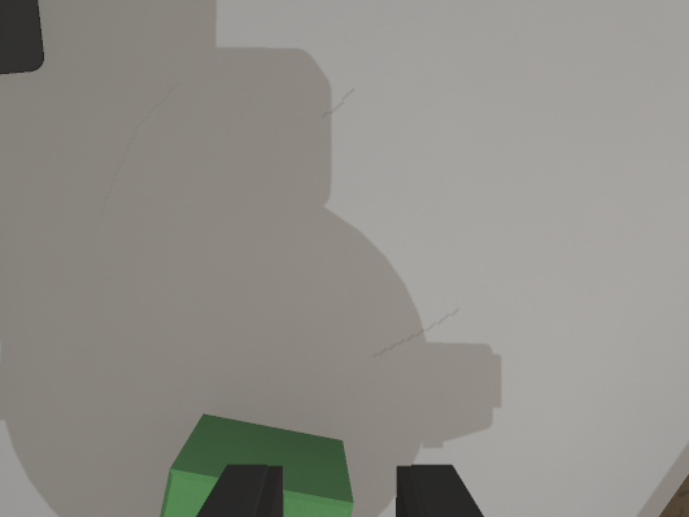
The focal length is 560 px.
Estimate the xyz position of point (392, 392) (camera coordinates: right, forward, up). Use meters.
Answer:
(0.011, 0.129, -0.031)

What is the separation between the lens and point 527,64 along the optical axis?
129mm

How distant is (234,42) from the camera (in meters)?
0.124

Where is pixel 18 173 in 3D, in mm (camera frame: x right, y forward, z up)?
(-72, 122, 19)

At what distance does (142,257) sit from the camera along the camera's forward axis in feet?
0.407

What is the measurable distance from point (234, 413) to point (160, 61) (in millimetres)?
81

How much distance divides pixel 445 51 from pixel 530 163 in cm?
3.2

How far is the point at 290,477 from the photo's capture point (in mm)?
102

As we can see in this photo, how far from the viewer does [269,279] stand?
12.6 cm

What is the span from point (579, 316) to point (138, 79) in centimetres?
11.5

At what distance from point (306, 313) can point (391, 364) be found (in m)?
0.023

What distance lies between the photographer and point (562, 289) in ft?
0.429

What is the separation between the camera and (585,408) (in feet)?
0.433

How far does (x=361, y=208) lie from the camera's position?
0.417 feet
